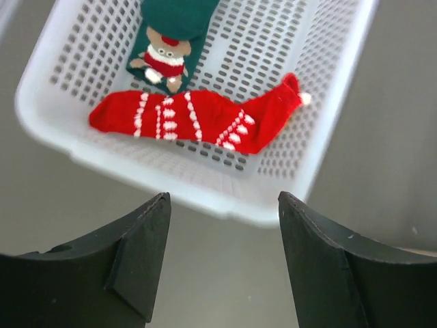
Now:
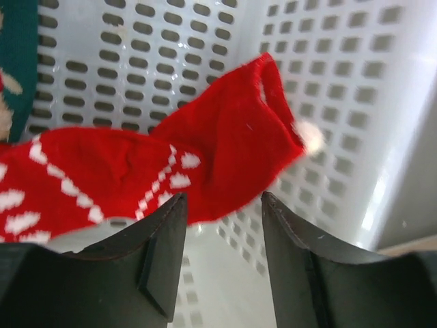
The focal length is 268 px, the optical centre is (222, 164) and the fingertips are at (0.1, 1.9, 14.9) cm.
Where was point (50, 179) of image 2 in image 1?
[187, 109]
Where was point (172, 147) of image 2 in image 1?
[242, 109]
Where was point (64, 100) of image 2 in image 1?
[202, 80]
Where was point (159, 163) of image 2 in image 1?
[234, 116]
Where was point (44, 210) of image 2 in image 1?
[179, 123]
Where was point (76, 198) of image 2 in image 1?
[193, 122]
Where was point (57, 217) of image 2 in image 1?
[183, 129]
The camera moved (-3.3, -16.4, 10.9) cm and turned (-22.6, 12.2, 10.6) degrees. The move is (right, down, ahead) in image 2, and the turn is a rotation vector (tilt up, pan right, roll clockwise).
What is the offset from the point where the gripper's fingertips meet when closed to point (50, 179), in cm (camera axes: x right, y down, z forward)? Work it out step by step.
In image 1: (187, 109)
Lens distortion: small
With the camera's turn undone = (187, 109) rotated by (22.6, -12.2, -10.6) degrees = (90, -10)
Parallax in y = -10 - 179 = -189 px
Pixels from centre = -10 - 164 = -174 px
Depth = (focal length * move down - pixels from centre * move ahead) / parallax = (268 * (-16.4) - (-174) * 10.9) / (-189) = (-4395.2 - (-1896.6)) / (-189) = -2498.6 / (-189) = 13.2 cm
Right of the camera = (x - centre x) * depth / focal length = (50 - 222) * 13.2 / 268 = -8.5 cm
Down from the camera = (y - centre y) * depth / focal length = (179 - 164) * 13.2 / 268 = 0.7 cm
From the fingertips = (right, down, depth) - fingertips = (-8.5, 0.7, 13.2) - (0.1, 1.9, 14.9) = (-8.6, -1.2, -1.7) cm
Would closing now pinch that exact spot? no
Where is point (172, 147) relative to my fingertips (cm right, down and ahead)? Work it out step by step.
In image 1: (242, 109)
Lens distortion: small
With the camera's turn undone = (242, 109) rotated by (22.6, -12.2, -10.6) degrees = (159, -17)
Parallax in y = -17 - 147 = -164 px
Pixels from centre = -17 - 164 = -181 px
Depth = (focal length * move down - pixels from centre * move ahead) / parallax = (268 * (-16.4) - (-181) * 10.9) / (-164) = (-4395.2 - (-1972.9)) / (-164) = -2422.3 / (-164) = 14.8 cm
Right of the camera = (x - centre x) * depth / focal length = (172 - 222) * 14.8 / 268 = -2.8 cm
Down from the camera = (y - centre y) * depth / focal length = (147 - 164) * 14.8 / 268 = -0.9 cm
From the fingertips = (right, down, depth) - fingertips = (-2.8, -0.9, 14.8) - (0.1, 1.9, 14.9) = (-2.9, -2.8, -0.1) cm
Would closing now pinch that exact spot? no
